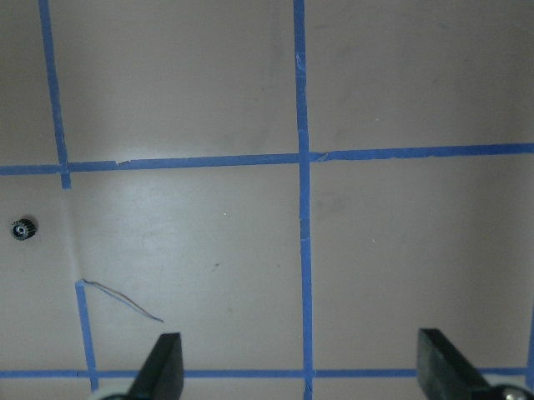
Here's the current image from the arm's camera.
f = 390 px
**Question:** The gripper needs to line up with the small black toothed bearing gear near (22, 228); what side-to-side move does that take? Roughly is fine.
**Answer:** 27 centimetres left

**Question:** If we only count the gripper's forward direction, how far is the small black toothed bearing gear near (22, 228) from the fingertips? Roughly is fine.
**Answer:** About 25 centimetres

